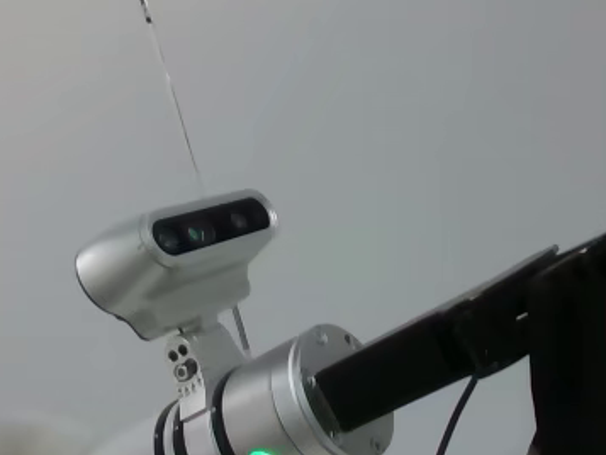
> So how far away from us is point (x=291, y=282) in this picture? Report lengths in centimetres. Leave out the unit.
80
> how far between point (x=111, y=350) and point (x=486, y=34)
Report lengths in centimetres. Leave out the unit.
38
> What's the distance from my viewpoint to point (x=467, y=155)? Report lengths in centimetres. Leave out the unit.
82
> Camera distance of point (x=391, y=297)? Report lengths in centimetres. Leave out the unit.
81
